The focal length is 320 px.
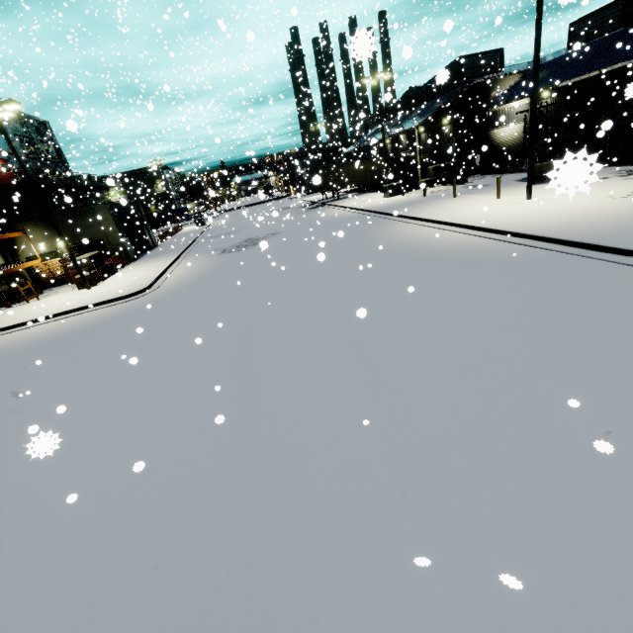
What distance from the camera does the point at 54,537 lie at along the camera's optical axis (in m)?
4.37

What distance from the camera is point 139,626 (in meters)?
3.20

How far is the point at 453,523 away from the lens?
3438mm

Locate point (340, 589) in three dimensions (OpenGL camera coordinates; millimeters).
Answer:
(239, -2695, -3119)

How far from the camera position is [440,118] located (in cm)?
3484

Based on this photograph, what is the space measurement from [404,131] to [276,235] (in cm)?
1800

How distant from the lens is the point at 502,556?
10.1ft

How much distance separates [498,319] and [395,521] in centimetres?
513

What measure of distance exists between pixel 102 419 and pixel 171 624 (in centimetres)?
483

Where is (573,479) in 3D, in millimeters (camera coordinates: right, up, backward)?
(2916, -1848, -3596)

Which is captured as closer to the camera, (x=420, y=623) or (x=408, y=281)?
(x=420, y=623)

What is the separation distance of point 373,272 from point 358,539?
9.36 meters

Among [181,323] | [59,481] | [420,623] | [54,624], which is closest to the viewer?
[420,623]

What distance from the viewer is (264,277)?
47.3ft

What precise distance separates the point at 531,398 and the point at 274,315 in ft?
23.2

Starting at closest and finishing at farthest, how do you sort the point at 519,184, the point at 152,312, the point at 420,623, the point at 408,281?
the point at 420,623
the point at 408,281
the point at 152,312
the point at 519,184

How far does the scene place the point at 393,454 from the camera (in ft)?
14.4

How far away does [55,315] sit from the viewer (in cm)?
1568

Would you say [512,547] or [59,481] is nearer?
[512,547]

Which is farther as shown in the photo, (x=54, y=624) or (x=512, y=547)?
(x=54, y=624)

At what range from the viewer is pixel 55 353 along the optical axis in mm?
11164

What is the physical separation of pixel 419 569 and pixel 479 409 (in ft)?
8.06

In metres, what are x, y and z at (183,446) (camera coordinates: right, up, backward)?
(-2.30, -2.25, -5.47)
